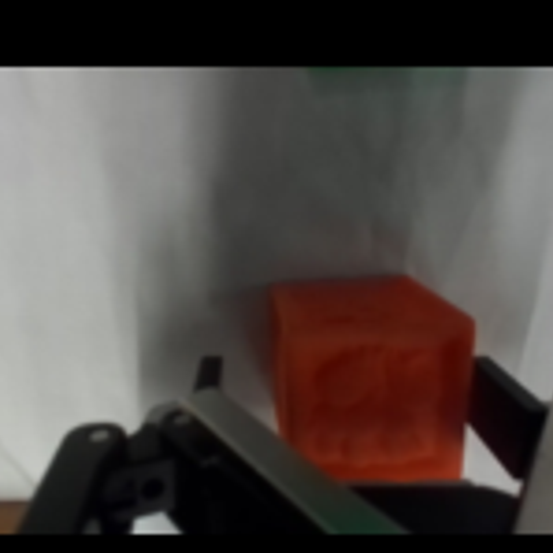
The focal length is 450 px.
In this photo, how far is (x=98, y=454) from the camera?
3.53 inches

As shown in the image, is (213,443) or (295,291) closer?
(213,443)

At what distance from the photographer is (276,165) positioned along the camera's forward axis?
0.533 ft

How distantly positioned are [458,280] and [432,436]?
2.63 inches

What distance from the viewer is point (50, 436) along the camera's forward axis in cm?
17.9

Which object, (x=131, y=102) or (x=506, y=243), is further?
(x=506, y=243)

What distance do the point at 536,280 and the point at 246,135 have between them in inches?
4.97

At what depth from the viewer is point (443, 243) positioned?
0.176 meters

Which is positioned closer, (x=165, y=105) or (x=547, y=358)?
(x=165, y=105)

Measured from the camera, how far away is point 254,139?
160 millimetres

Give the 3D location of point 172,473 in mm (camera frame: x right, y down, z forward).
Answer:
(-24, 45, 99)

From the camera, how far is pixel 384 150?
16.5 centimetres

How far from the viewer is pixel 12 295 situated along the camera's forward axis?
0.538ft

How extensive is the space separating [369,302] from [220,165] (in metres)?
0.071

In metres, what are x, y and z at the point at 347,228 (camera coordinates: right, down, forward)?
(0.026, -0.018, 0.171)

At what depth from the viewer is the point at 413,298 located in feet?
0.517

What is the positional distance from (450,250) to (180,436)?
0.415 ft

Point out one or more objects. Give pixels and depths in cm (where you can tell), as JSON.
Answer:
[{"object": "green cube", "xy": [365, 72]}, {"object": "red cube", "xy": [365, 376], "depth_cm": 13.4}]
